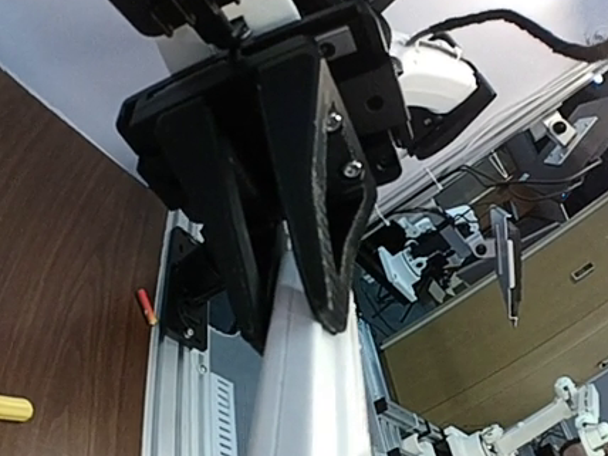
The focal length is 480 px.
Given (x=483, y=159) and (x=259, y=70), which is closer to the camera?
(x=259, y=70)

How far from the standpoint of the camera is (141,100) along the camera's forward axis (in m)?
0.163

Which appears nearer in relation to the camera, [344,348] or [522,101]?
[344,348]

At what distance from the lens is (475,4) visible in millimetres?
633

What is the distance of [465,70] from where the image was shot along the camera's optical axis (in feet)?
1.332

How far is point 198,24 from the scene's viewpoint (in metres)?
0.135

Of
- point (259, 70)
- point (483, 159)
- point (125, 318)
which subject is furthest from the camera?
point (483, 159)

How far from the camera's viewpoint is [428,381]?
281.2 cm

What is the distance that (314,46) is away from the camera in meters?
0.142

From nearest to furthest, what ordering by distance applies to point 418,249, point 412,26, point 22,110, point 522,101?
point 22,110 → point 412,26 → point 522,101 → point 418,249

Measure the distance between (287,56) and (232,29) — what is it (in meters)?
0.025

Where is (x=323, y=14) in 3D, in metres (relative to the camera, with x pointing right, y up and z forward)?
(0.006, 0.073, 0.154)

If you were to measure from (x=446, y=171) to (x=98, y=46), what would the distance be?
590 millimetres

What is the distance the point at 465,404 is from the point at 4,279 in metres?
2.700

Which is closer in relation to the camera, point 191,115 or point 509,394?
point 191,115

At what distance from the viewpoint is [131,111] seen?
0.164 metres

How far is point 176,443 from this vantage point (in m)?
0.446

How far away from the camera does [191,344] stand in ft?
1.825

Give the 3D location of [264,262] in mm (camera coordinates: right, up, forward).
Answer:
(-11, -9, 129)

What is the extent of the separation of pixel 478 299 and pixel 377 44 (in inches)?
117.02

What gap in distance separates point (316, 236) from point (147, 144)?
7.7 centimetres

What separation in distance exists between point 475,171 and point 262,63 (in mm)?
742

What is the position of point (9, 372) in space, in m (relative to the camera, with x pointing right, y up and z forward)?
(-0.252, -0.120, 0.342)
